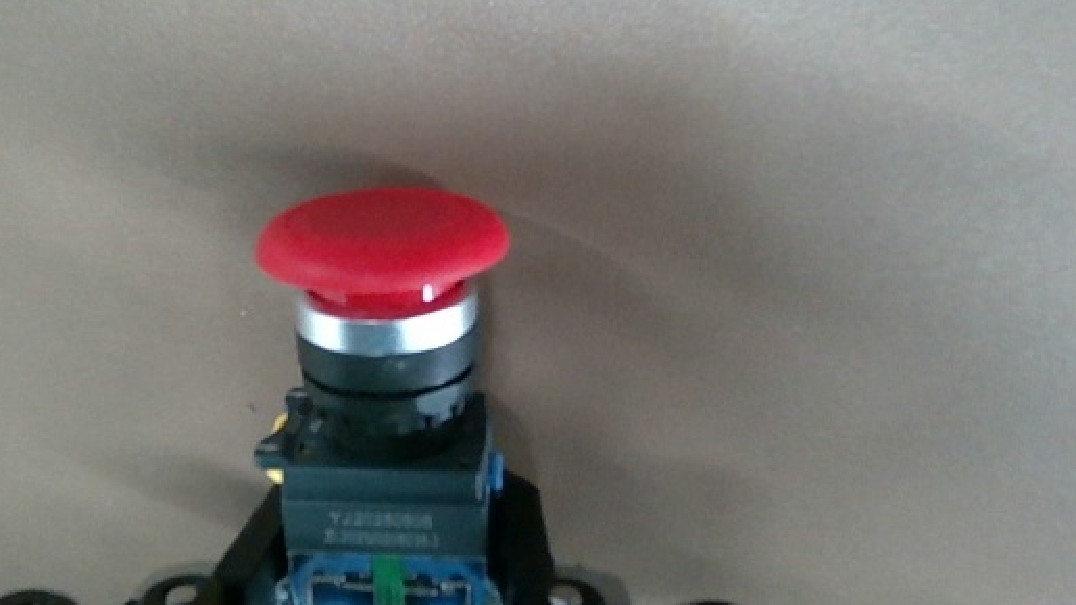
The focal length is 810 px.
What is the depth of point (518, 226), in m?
0.142
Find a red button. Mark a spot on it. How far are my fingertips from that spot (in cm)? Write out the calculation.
Where the fingertips would meet: at (406, 535), depth ≈ 16.4 cm
Red button: at (378, 253), depth ≈ 11.7 cm
Forward = object depth - fingertip depth = 11.7 - 16.4 = -4.7 cm
Right of the fingertips ≈ -0.1 cm
Down from the fingertips ≈ -5.8 cm
Straight-line distance = √(forward² + right² + down²) = √((-4.7)² + (-0.1)² + (-5.8)²) = 7.5 cm
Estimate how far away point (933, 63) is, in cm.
12.6
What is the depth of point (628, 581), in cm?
15.9
